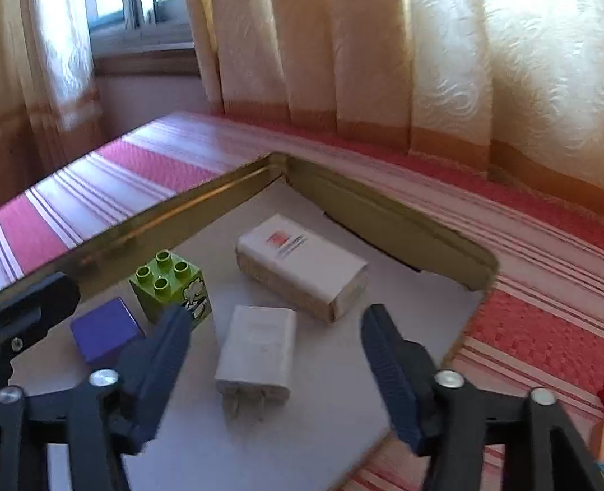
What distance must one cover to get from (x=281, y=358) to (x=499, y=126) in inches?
12.81

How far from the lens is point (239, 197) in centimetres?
27.2

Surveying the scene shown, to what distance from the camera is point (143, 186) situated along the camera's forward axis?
1.121 ft

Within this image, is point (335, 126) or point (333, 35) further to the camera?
point (335, 126)

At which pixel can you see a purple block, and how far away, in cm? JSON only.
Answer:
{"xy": [105, 331], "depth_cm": 17.0}

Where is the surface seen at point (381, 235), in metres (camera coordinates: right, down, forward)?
(0.057, -0.007, 0.244)

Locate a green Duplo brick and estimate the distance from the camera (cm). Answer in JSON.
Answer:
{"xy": [172, 286], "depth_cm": 17.6}

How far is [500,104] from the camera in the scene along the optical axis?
0.298 m

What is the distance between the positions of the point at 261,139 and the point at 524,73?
32.3 cm

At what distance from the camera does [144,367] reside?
3.05 inches

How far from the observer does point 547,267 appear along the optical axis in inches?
9.38

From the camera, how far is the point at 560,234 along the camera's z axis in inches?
10.54

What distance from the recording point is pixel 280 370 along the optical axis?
0.520 ft

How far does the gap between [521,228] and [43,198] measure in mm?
530

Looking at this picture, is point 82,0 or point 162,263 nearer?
point 162,263

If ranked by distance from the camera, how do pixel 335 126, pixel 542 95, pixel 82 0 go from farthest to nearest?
1. pixel 82 0
2. pixel 335 126
3. pixel 542 95

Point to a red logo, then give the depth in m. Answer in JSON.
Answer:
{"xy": [278, 239], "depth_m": 0.222}

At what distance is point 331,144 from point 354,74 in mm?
91

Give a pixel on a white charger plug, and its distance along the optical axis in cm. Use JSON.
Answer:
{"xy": [256, 353], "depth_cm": 16.5}

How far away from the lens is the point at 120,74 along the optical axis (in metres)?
0.644

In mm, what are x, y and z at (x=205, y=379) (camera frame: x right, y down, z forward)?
(-52, 74, 174)

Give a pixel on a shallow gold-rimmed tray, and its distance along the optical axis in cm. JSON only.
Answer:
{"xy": [181, 199], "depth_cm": 23.3}
